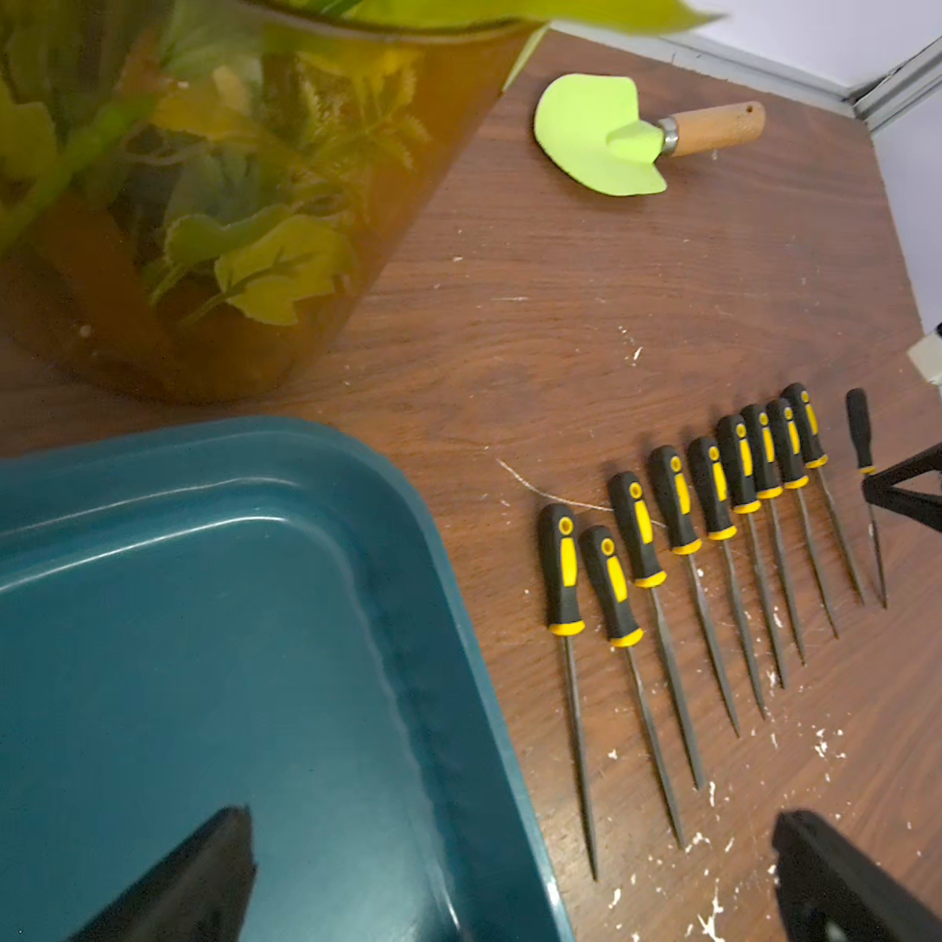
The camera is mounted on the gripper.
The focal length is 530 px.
### What planar nudge makes the fingers point straight at the green trowel located at [597, 140]?
[1] 6.0 cm to the right and 13.4 cm up
[2] 6.0 cm to the right and 13.4 cm down
[3] 6.0 cm to the left and 13.4 cm down
[4] 6.0 cm to the left and 13.4 cm up
1

### i need the depth for the green trowel located at [597, 140]
[1] 34.6 cm
[2] 141.0 cm
[3] 69.8 cm
1

### Should the jaws be shifted right to match up with the wooden handle located at [714, 127]?
[1] No
[2] Yes
2

### Using the camera on the wrist, should the hand be nudged up or down to point right at the wooden handle located at [714, 127]?
[1] down
[2] up
2

### The wooden handle located at [714, 127] is how far from the camera?
[1] 20.7 cm
[2] 11.6 cm
[3] 37.2 cm
3

